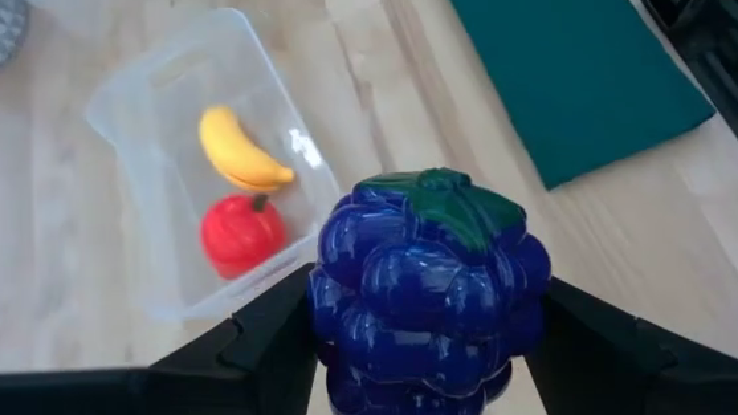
| distance camera to the grapes at column 429, row 300 (inches) | 3 |
| lens-to-pixel column 23, row 333 distance (inches) | 15 |
| sensor-to-pixel column 301, row 154 distance (inches) | 14 |
| distance from the grapes at column 429, row 300 to pixel column 69, row 257 (inches) | 16 |
| range to pixel column 72, row 222 (inches) | 15 |
| pixel column 239, row 36 distance from lens (inches) | 13 |
| lens-to-pixel column 729, row 51 distance (inches) | 10 |
